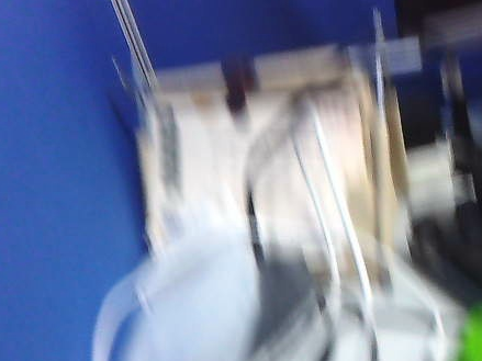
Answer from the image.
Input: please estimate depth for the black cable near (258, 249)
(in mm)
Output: about 358 millimeters
